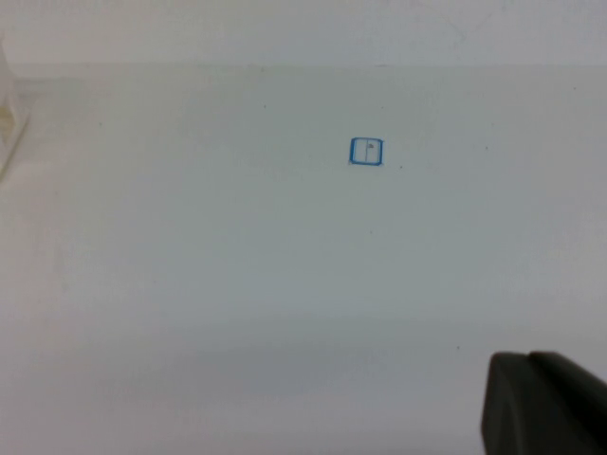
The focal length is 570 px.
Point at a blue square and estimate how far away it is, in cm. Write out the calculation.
Pixel: (365, 151)
Opposite edges: (350, 151), (382, 151)
Span in pixels = 382 - 350 = 32 px
Real span ≈ 2.0 cm
Distance from the camera = focal length · real span / span in pixels = 570 · 2.0 / 32 = 35.6 cm
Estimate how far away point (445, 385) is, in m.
0.245
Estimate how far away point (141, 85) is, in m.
0.406
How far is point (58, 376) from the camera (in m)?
0.240
